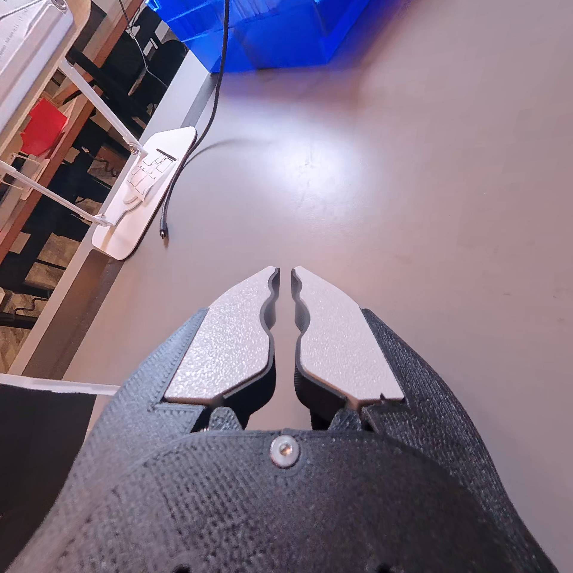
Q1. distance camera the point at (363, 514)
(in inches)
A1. 1.6in

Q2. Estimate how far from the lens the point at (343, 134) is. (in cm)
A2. 21.1cm

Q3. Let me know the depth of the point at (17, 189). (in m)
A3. 1.205m

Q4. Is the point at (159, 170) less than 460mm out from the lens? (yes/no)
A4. yes

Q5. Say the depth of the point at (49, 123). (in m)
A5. 1.199m

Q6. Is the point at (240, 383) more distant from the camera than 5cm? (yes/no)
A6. yes

